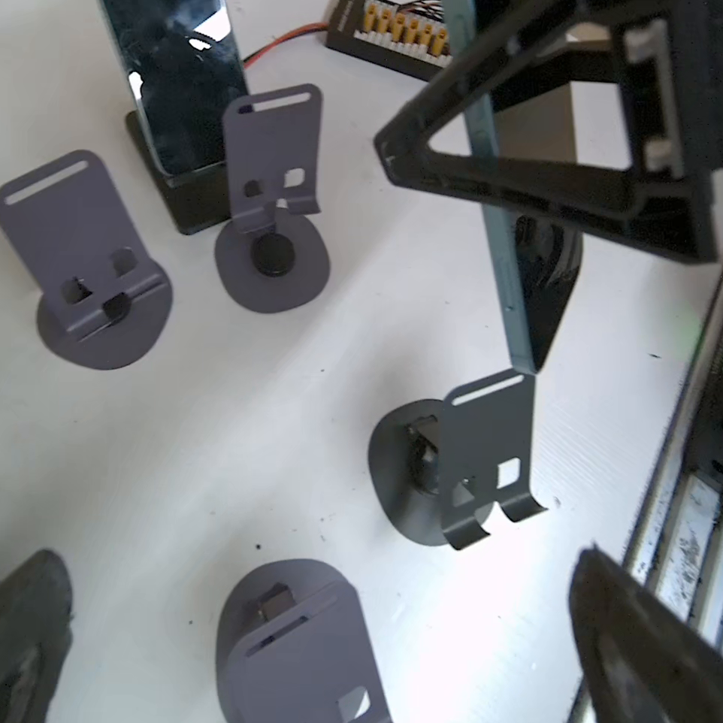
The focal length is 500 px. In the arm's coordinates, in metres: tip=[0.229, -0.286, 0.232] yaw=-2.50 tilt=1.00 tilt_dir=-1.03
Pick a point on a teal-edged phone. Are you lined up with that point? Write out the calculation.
Teal-edged phone: at (506, 259)
Where the gripper would land if it went straight down: (261, 592)
Offset right in the picture: about 0.055 m
Offset up in the picture: about 0.077 m
Picture right, in the arm's axes = (cos(yaw), sin(yaw)) = (cos(-2.50), sin(-2.50)) = (-0.801, -0.598)
Picture up, in the arm's axes = (-sin(yaw), cos(yaw)) = (0.598, -0.801)
Move = offset right * picture right + offset up * picture up = 0.055 * (-0.801, -0.598) + 0.077 * (0.598, -0.801) = (0.002, -0.095) m
Target = tip + move = (0.229, -0.286) + (0.002, -0.095) = (0.231, -0.381) m
Length of the move = sqrt(0.002^2 + (-0.095)^2) = 0.095 m
Lined up (within 0.02 m)? 0.095 >= 0.02, so no
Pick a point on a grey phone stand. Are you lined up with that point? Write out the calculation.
Grey phone stand: at (488, 460)
Where the gripper would land if it went straight down: (261, 592)
Offset right in the picture: about 0.109 m
Offset up in the picture: about 0.056 m
Picture right, in the arm's axes = (cos(yaw), sin(yaw)) = (cos(-2.50), sin(-2.50)) = (-0.801, -0.598)
Picture up, in the arm's axes = (-sin(yaw), cos(yaw)) = (0.598, -0.801)
Move = offset right * picture right + offset up * picture up = 0.109 * (-0.801, -0.598) + 0.056 * (0.598, -0.801) = (-0.054, -0.110) m
Target = tip + move = (0.229, -0.286) + (-0.054, -0.110) = (0.175, -0.396) m
Length of the move = sqrt((-0.054)^2 + (-0.110)^2) = 0.123 m
Lined up (within 0.02 m)? 0.123 >= 0.02, so no
